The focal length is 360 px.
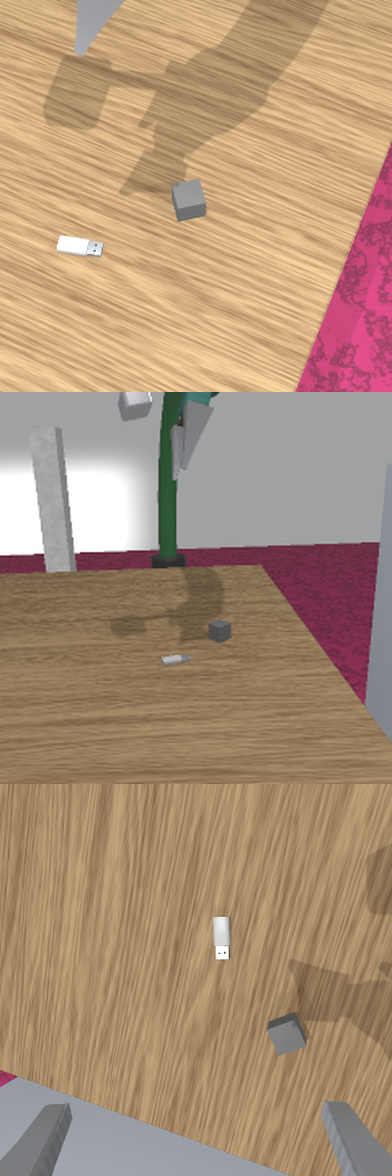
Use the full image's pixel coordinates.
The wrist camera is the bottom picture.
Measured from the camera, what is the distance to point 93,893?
0.352 m

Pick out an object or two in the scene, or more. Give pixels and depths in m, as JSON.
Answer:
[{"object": "USB stick", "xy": [221, 936], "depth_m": 0.318}, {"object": "block", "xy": [286, 1033], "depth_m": 0.301}]

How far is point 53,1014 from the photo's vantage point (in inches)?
15.33

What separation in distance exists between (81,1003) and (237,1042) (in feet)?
0.548

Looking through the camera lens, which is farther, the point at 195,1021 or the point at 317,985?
the point at 195,1021

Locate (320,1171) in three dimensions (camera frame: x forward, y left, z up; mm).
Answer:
(341, -118, -181)

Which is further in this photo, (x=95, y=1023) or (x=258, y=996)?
(x=95, y=1023)

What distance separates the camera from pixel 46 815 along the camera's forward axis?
350 millimetres

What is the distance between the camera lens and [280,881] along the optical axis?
0.304 meters

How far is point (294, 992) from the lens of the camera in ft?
1.042

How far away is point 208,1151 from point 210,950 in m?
0.623

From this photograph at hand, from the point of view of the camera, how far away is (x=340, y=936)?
0.300m

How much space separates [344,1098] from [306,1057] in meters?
0.049

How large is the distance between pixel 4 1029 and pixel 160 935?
21.8cm

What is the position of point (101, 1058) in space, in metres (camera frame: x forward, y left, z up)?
(0.384, 0.100, -0.083)

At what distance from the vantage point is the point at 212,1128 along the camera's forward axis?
14.31 inches

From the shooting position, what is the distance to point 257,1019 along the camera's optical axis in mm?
331
